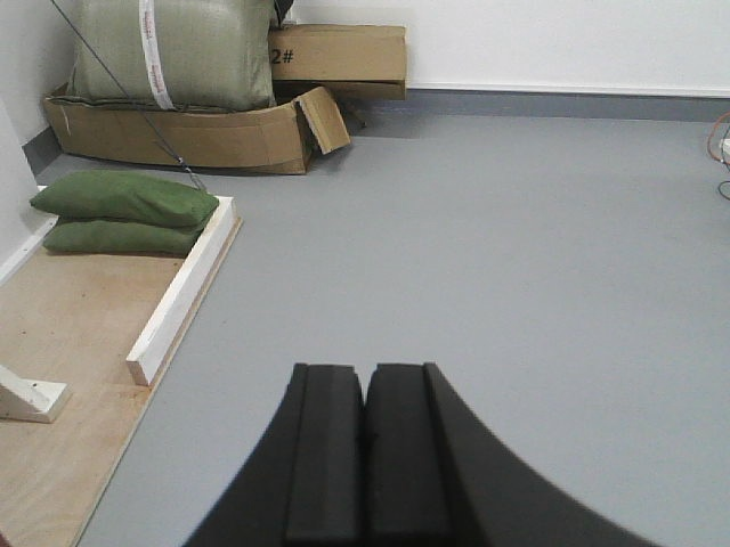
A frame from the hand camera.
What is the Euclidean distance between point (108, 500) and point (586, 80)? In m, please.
My estimate is 2.151 m.
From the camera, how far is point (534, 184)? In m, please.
Maybe 1.942 m.
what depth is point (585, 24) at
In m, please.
Estimated at 2.135 m.
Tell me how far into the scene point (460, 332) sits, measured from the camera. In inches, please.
Estimated at 54.3 in.
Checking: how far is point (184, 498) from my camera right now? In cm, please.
Depth: 105.1 cm.
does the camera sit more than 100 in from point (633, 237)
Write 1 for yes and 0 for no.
0
